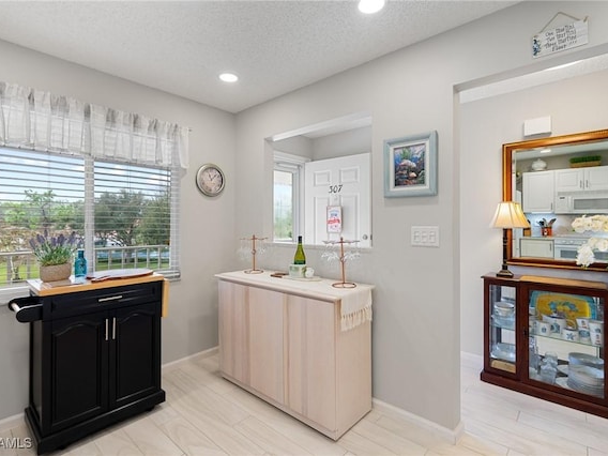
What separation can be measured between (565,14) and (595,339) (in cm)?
215

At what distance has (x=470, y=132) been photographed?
311 cm

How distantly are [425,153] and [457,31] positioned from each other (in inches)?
29.6

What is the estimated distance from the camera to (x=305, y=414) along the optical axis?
2082 mm

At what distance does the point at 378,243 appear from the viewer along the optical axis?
229 cm

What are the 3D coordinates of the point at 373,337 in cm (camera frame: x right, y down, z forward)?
(51, 80, 232)

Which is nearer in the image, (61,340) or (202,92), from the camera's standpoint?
(61,340)

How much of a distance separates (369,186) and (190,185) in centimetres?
193

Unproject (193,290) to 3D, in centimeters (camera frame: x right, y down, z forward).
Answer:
(-109, 62, 310)

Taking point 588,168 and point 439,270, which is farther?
point 588,168

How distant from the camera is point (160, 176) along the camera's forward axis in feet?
9.50

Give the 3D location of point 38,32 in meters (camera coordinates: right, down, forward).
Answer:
(-1.68, -1.24, 1.98)

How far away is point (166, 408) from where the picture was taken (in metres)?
2.29

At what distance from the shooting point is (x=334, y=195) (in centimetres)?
391

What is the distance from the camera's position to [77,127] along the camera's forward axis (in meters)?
2.35

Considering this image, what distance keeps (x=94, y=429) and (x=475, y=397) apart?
2696mm

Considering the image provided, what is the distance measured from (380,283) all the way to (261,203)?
145 cm

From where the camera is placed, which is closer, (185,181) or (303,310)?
(303,310)

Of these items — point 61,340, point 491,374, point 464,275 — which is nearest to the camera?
point 61,340

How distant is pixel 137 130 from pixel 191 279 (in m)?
1.44

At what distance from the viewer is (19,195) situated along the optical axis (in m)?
2.14

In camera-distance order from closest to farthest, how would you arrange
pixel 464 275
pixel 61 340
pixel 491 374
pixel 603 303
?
1. pixel 61 340
2. pixel 603 303
3. pixel 491 374
4. pixel 464 275

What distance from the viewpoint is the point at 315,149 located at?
4.56 m
